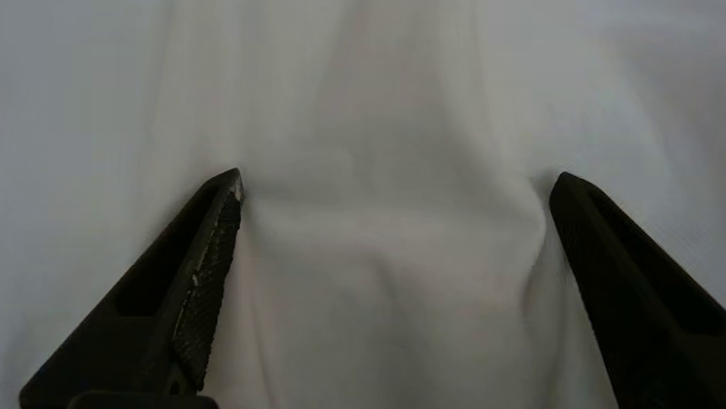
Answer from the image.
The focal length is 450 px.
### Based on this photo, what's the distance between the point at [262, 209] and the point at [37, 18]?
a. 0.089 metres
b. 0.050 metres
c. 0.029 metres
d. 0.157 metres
a

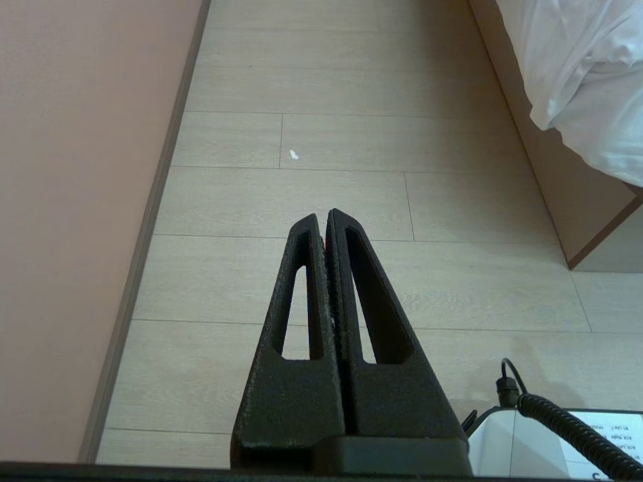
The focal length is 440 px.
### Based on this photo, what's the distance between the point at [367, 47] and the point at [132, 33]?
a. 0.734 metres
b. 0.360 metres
a

